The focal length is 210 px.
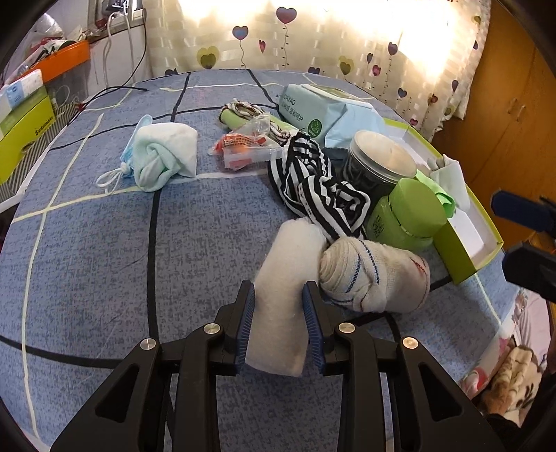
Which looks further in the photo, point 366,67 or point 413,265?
point 366,67

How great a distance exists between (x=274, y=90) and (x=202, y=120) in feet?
0.663

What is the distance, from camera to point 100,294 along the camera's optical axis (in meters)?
0.114

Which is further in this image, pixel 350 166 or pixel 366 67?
pixel 366 67

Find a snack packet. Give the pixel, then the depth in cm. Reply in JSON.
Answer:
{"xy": [243, 146], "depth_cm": 17.4}

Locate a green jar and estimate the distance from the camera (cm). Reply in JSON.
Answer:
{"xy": [406, 216], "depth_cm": 13.3}

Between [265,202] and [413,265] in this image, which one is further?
[265,202]

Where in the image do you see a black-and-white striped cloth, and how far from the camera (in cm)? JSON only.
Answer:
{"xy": [312, 181], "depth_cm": 15.8}

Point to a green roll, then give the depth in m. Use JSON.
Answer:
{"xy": [232, 118], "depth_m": 0.223}

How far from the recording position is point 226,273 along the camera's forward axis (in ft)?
0.470

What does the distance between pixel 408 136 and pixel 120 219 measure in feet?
1.537

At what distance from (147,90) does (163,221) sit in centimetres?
41.3

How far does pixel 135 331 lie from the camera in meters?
0.107

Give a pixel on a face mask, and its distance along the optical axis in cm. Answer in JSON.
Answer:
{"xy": [128, 154], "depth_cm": 16.4}

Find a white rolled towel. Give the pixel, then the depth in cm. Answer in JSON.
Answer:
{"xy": [288, 264], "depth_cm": 12.9}

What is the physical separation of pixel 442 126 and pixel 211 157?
1136mm

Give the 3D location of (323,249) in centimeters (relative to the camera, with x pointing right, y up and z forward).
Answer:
(3.1, -1.1, 14.1)

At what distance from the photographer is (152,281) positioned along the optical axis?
12.9 cm

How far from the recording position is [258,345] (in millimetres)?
101

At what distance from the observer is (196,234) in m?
0.156

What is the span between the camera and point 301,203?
16.4 centimetres

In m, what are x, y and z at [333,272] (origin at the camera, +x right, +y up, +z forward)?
(0.034, -0.023, 0.123)

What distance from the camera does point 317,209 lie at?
14.7 cm
